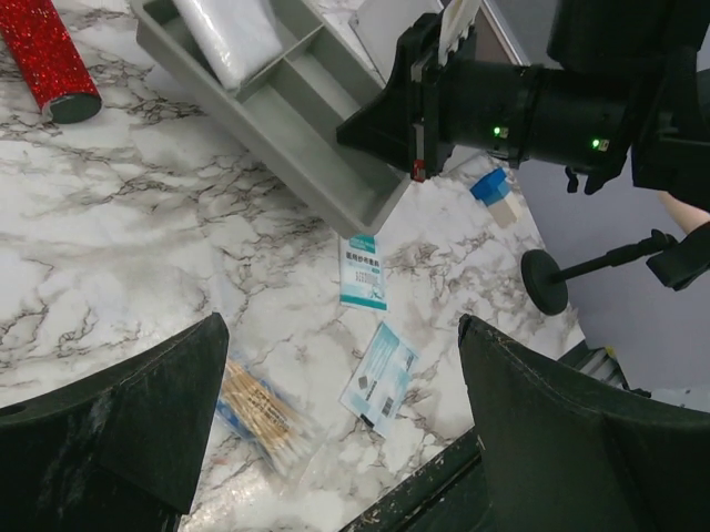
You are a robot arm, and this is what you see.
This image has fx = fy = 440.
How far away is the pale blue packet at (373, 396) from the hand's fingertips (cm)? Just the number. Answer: 27.5
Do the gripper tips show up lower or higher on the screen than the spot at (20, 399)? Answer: higher
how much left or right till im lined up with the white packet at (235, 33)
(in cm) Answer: 8.0 to the left
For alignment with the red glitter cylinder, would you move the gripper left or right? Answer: left
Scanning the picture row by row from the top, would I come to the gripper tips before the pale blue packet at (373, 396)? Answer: yes
